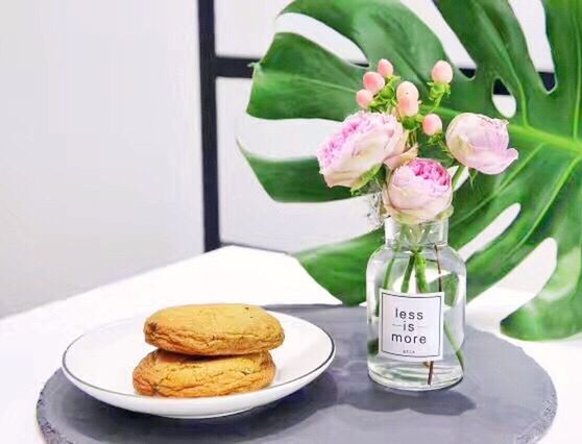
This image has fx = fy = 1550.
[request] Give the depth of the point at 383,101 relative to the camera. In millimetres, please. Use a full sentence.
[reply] In this image, the depth of the point at 383,101 is roughly 1111 millimetres.
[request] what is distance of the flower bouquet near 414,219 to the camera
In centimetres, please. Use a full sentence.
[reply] The camera is separated from the flower bouquet near 414,219 by 110.7 centimetres.
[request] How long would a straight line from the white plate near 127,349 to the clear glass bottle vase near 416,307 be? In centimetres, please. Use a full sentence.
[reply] The straight-line distance between the white plate near 127,349 and the clear glass bottle vase near 416,307 is 23.0 centimetres.
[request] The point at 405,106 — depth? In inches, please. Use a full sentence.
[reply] From where the picture was taken, the point at 405,106 is about 43.5 inches away.
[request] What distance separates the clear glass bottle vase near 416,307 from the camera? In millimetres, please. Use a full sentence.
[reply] The z-distance from the camera to the clear glass bottle vase near 416,307 is 1120 millimetres.
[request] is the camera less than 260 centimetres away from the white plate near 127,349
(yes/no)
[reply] Yes
